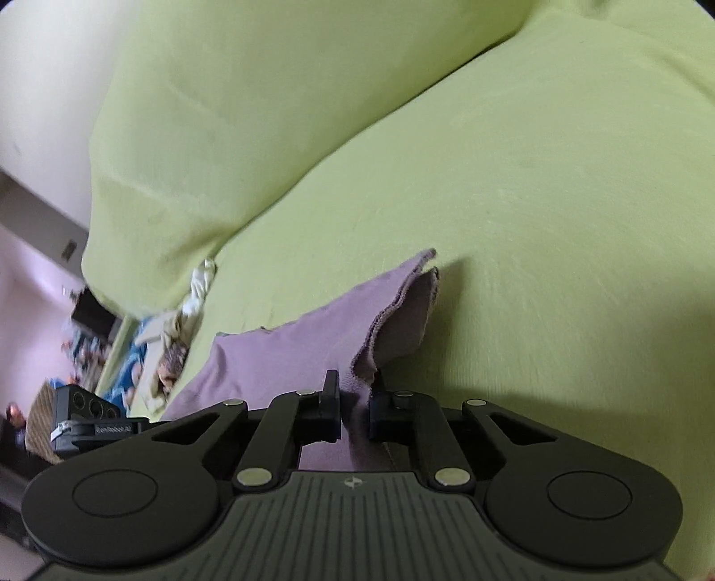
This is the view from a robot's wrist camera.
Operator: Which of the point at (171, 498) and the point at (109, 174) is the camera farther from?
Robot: The point at (109, 174).
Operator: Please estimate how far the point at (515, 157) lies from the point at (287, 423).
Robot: About 20.1 centimeters.
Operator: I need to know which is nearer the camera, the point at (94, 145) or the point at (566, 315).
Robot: The point at (566, 315).
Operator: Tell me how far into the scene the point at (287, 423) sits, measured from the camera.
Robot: About 7.8 centimeters.
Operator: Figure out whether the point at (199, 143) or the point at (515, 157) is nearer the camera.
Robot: The point at (515, 157).
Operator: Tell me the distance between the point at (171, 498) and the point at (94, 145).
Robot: About 77.2 centimeters.
